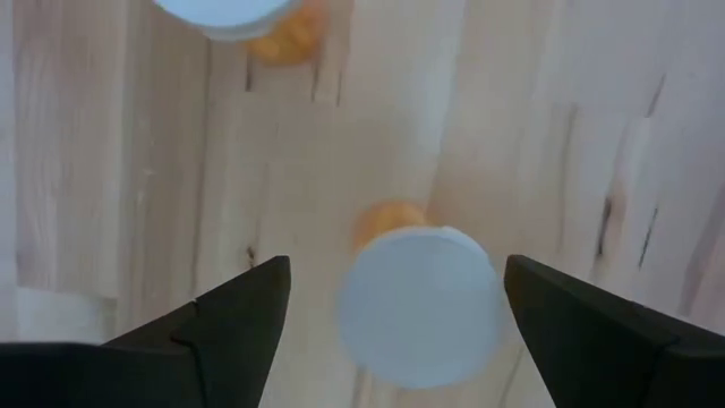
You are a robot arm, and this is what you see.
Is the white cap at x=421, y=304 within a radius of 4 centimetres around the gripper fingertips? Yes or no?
Yes.
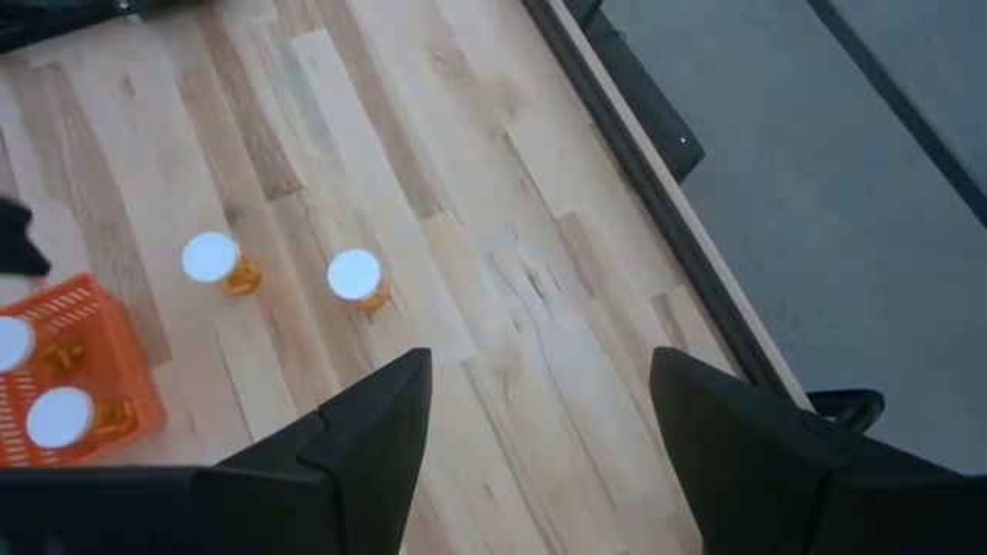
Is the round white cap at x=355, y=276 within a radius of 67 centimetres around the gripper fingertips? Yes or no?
Yes.
